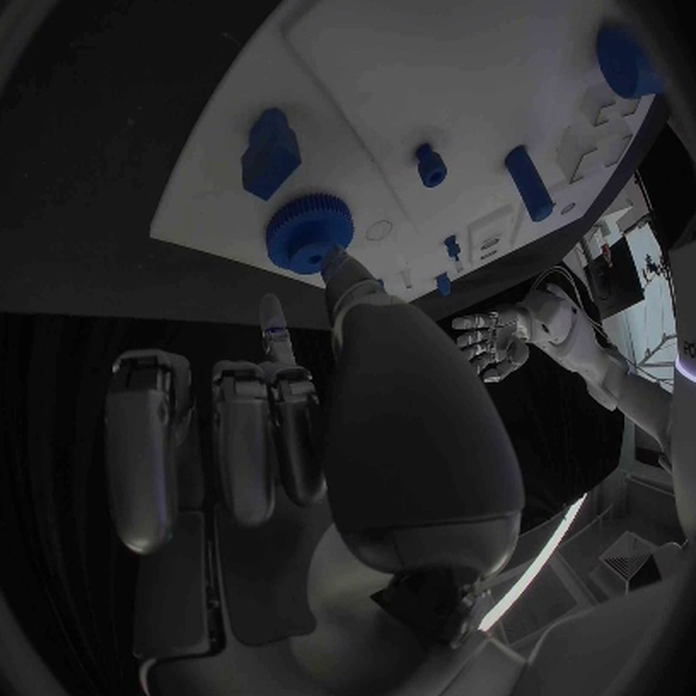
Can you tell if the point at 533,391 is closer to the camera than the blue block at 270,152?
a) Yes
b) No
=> b)
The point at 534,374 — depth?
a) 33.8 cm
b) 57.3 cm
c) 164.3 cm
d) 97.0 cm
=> d)
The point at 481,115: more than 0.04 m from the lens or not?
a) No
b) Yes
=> b)
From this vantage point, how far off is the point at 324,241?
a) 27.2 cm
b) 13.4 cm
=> b)
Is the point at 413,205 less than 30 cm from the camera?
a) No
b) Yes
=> b)
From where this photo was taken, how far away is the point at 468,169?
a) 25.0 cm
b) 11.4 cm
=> b)
